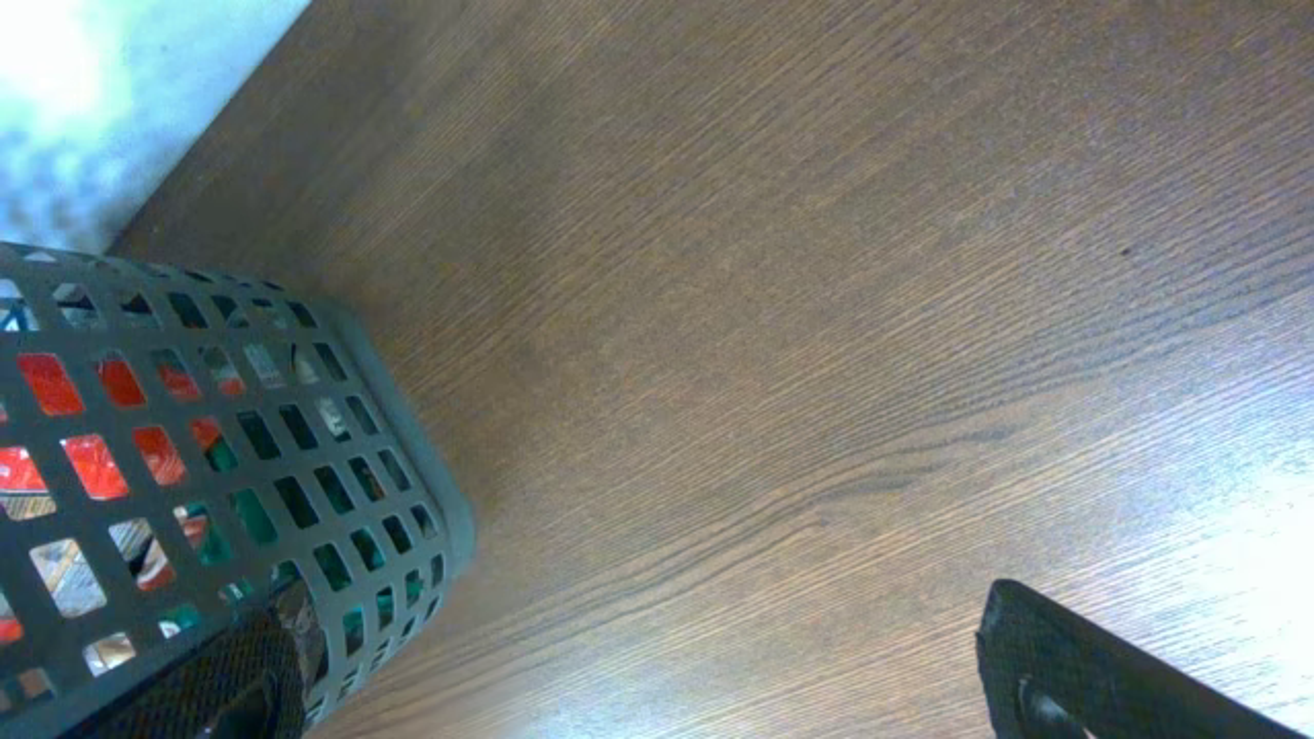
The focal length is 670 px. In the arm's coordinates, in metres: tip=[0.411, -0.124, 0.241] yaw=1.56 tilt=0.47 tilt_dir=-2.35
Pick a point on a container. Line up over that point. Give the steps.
Container: at (226, 493)
Where the gripper would land: (827, 385)
Error right in the image ≈ -0.235 m
Error up in the image ≈ -0.042 m
Image right, in the arm's axes = (cos(yaw), sin(yaw)) = (cos(1.56), sin(1.56)) = (0.011, 1.000)
Image up, in the arm's axes = (-sin(yaw), cos(yaw)) = (-1.000, 0.011)
Move = error right · image right + error up · image up = -0.235 · (0.011, 1.000) + (-0.042) · (-1.000, 0.011) = (0.039, -0.235) m
Goal = tip + move = (0.411, -0.124) + (0.039, -0.235) = (0.450, -0.359) m
Length of the move = √(0.039² + (-0.235)²) = 0.238 m
Lined up before the move (within 0.02 m)? 0.238 ≥ 0.02, so no
